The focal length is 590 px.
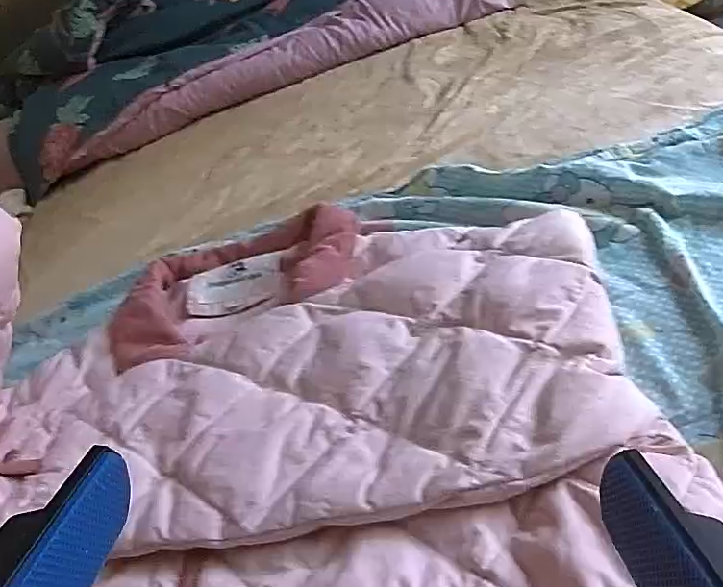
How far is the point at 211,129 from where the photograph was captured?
108.9 centimetres

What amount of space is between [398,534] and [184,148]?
958mm

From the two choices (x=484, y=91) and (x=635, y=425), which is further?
(x=484, y=91)

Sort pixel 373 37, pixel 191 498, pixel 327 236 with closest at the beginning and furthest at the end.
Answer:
pixel 191 498 → pixel 327 236 → pixel 373 37

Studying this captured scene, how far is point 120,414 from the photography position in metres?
0.36

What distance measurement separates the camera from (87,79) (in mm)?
1272

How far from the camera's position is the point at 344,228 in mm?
481

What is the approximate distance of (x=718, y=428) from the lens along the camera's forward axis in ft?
0.85

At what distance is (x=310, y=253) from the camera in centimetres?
46.7

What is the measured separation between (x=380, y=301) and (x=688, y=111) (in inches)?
16.55

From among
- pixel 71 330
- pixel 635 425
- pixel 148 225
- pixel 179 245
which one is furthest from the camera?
pixel 148 225

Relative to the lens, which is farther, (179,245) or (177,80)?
(177,80)

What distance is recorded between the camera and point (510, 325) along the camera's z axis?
308 mm

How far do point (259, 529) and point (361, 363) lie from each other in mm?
110

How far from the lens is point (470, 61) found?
87.0 centimetres

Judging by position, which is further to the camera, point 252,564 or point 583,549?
point 252,564

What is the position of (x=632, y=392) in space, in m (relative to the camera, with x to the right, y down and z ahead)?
(0.132, 0.048, 0.265)

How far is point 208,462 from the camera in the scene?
30.0cm

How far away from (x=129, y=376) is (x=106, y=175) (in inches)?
34.88

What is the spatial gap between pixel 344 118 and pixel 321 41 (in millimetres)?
373

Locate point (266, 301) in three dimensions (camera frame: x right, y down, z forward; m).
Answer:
(-0.078, 0.006, 0.485)

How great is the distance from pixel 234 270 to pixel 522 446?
0.34 m

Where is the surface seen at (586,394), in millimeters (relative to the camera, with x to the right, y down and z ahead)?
(106, 48, 262)
